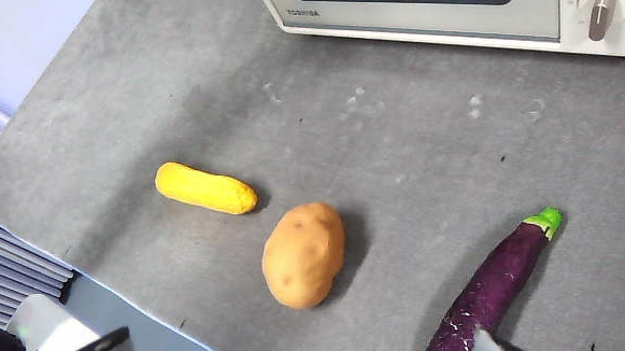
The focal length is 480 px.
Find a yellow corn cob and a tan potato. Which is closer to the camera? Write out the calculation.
Yellow corn cob: at (207, 187), depth ≈ 49.1 cm
Tan potato: at (302, 255), depth ≈ 38.4 cm
Comparison: 38.4 < 49.1
Closer: tan potato
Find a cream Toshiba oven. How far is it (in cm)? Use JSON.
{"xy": [437, 12], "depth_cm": 41.7}
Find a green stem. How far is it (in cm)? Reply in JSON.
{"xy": [547, 219], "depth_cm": 34.9}
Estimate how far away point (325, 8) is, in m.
0.48
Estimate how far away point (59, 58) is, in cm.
81.6
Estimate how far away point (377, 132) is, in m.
0.47
